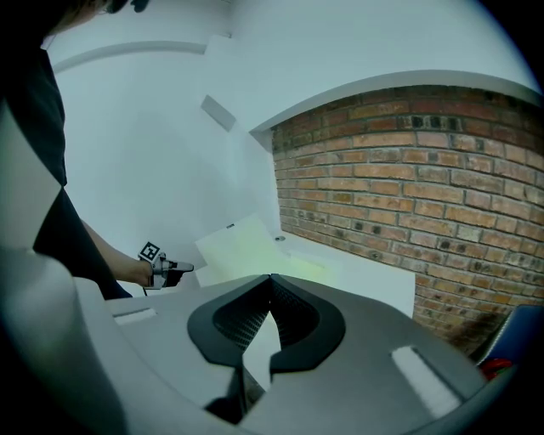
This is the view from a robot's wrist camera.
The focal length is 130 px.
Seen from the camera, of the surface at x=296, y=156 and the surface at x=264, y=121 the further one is the surface at x=296, y=156.
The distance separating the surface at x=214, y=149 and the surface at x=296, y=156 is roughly 0.49 m.
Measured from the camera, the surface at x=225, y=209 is 0.80 m away.
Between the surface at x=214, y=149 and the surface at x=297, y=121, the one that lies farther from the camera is the surface at x=214, y=149.
